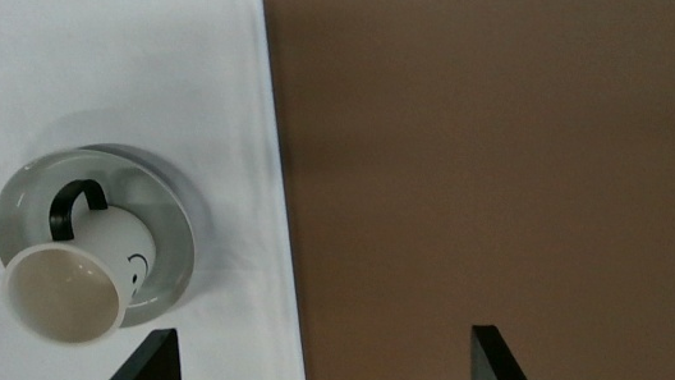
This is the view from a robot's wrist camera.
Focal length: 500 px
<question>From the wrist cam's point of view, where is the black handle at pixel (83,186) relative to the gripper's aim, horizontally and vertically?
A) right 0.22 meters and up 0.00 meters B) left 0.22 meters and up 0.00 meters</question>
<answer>B) left 0.22 meters and up 0.00 meters</answer>
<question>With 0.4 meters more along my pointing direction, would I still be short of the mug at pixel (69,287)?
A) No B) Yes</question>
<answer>A) No</answer>
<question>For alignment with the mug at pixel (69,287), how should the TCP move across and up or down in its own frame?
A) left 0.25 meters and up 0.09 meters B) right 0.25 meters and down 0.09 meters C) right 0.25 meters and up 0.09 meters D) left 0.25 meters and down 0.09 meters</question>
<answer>D) left 0.25 meters and down 0.09 meters</answer>
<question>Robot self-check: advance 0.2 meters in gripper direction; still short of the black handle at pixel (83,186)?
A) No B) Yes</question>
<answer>B) Yes</answer>
